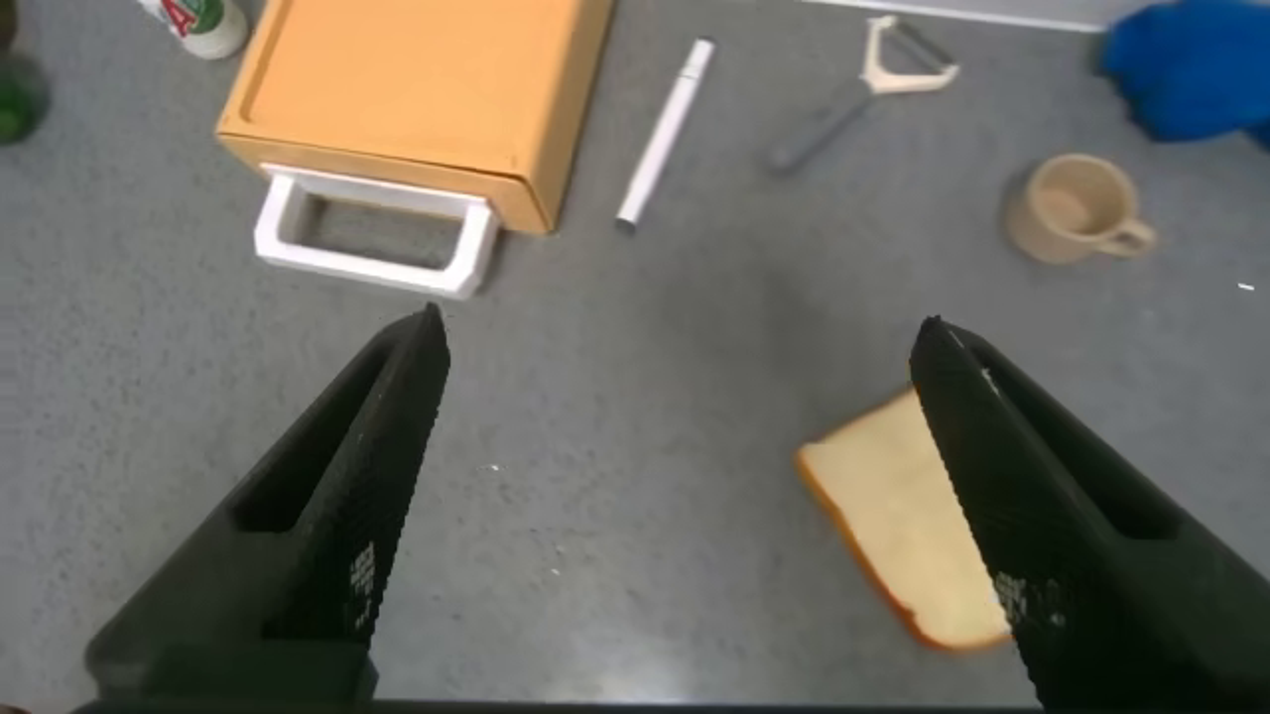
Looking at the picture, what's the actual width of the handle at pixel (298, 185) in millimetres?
Something like 60 mm.
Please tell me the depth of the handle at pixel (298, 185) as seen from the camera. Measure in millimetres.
405 mm or so.
